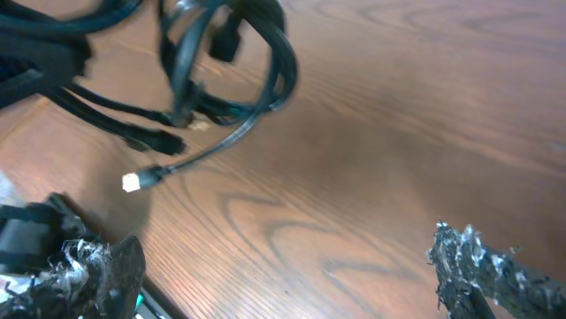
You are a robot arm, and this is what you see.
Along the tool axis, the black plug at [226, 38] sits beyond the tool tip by 111 mm.
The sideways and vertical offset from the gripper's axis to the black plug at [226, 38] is 32 mm left and 65 mm up.
